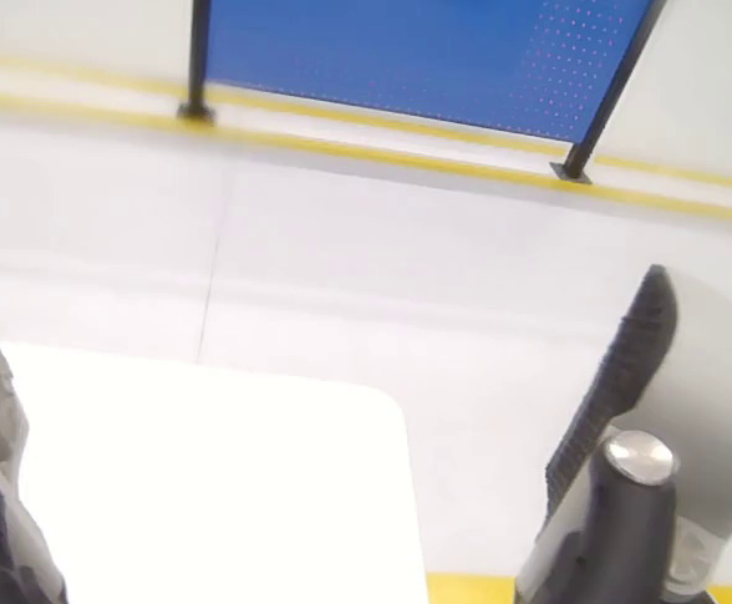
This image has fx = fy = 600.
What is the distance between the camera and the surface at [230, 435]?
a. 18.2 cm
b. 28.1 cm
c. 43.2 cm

c. 43.2 cm

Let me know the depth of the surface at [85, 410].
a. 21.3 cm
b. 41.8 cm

b. 41.8 cm

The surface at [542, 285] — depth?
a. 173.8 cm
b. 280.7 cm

a. 173.8 cm

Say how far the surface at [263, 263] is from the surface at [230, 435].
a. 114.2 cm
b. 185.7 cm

a. 114.2 cm

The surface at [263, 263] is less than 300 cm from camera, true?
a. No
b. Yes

b. Yes

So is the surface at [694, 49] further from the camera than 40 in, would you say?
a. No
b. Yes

b. Yes

